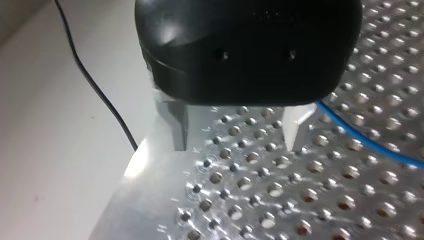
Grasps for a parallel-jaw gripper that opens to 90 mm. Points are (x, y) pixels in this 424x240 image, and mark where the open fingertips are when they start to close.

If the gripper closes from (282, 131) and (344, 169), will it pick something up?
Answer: No

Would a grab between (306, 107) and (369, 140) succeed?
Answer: Yes

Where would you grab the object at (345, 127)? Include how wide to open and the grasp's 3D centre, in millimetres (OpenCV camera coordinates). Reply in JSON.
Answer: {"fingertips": [[312, 113], [362, 131]], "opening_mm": 34, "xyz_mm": [79, -5, 199]}

